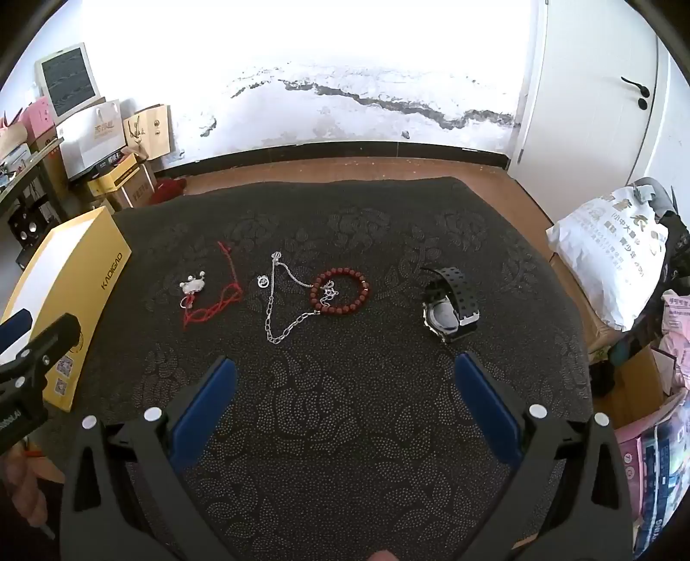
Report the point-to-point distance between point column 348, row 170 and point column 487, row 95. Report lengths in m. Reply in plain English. The distance separating point column 348, row 170 and point column 487, row 95 is roughly 1.04 metres.
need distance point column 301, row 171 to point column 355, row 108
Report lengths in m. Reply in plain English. distance from point column 301, row 171 to point column 355, row 108 is roughly 0.50 metres
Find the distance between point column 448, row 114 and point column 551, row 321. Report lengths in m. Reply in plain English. The estimated distance from point column 551, row 321 to point column 448, row 114 is 1.53 metres.
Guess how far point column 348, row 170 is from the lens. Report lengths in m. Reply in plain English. In camera coordinates, point column 348, row 170 has a depth of 1.41 metres.
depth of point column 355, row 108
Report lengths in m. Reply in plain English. The depth of point column 355, row 108 is 1.28 metres.
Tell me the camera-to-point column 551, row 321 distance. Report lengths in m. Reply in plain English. The camera sees point column 551, row 321 at a depth of 0.26 metres.
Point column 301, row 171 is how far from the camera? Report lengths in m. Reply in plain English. Point column 301, row 171 appears at a camera distance of 1.41 metres.
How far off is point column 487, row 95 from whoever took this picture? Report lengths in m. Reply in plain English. The camera sees point column 487, row 95 at a depth of 1.16 metres.
